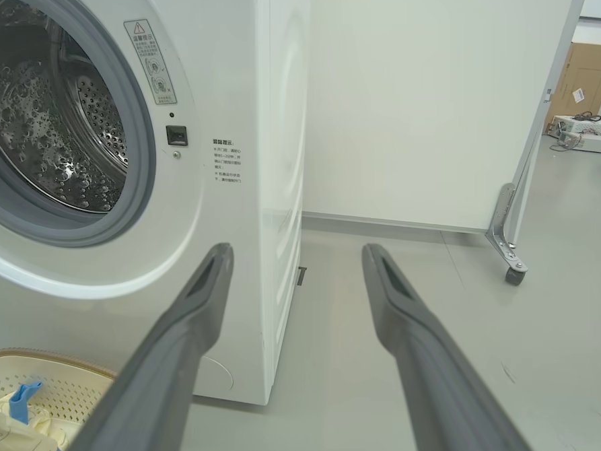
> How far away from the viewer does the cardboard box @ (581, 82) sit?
2423 mm.
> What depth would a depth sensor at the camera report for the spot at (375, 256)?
109 mm.
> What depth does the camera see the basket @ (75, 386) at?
455 mm.
